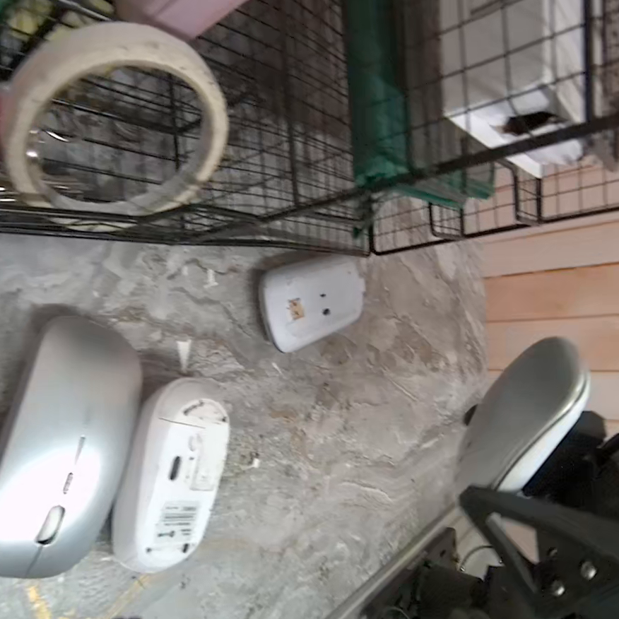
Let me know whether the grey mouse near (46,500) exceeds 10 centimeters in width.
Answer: nope
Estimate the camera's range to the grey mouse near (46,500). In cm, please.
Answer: 20.3 centimeters
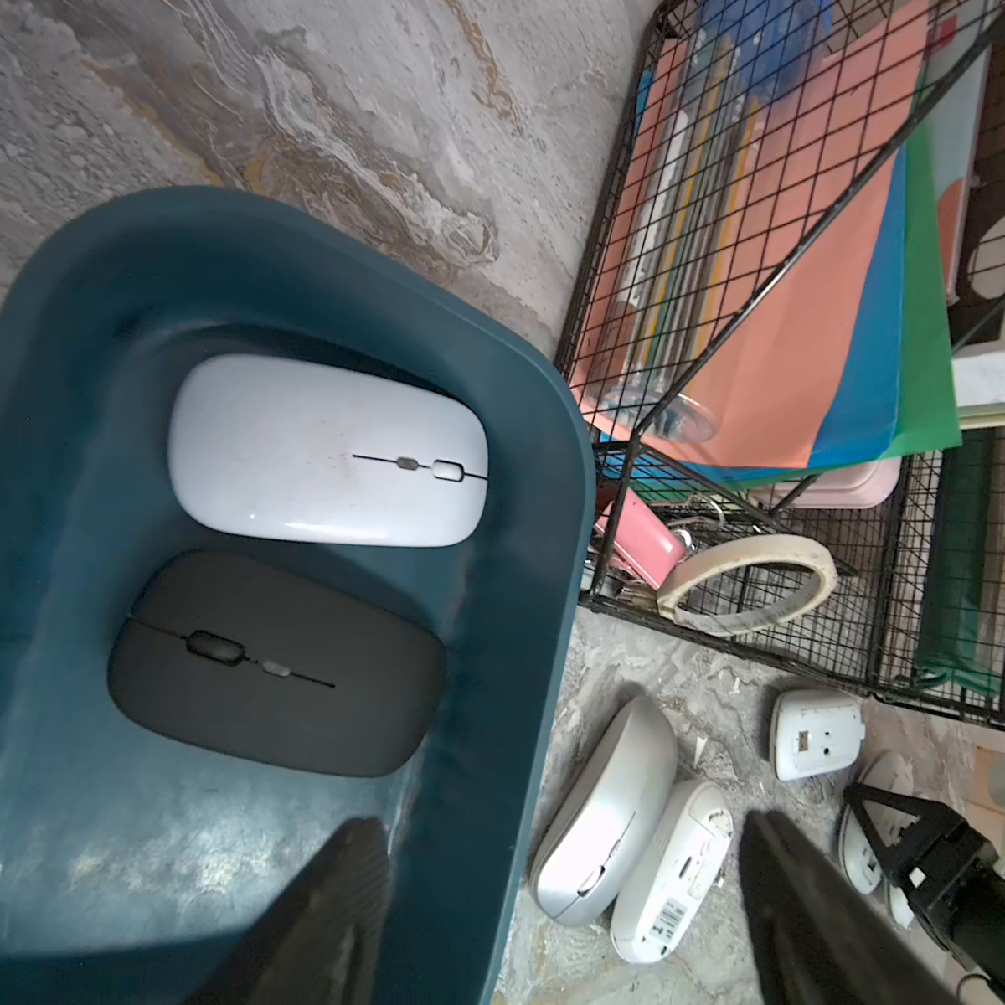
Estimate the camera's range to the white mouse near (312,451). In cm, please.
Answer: 18.7 centimeters
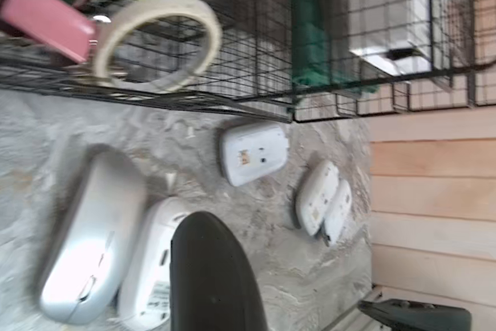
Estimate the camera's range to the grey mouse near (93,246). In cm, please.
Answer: 25.3 centimeters
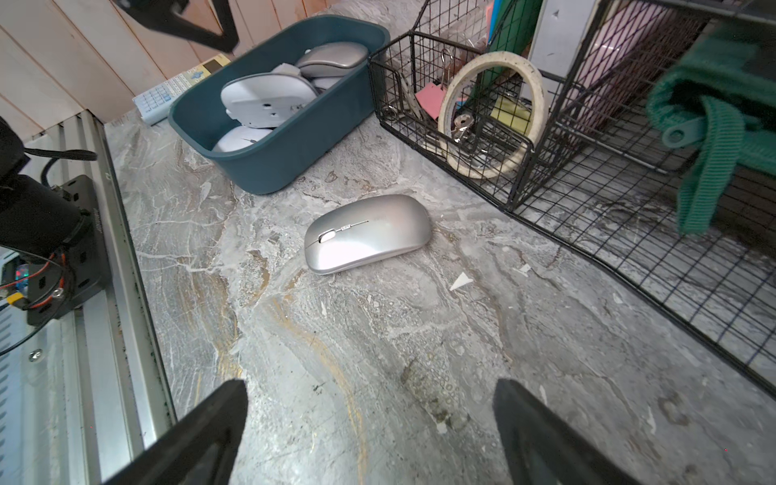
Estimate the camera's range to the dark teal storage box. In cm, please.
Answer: 26.4 centimeters
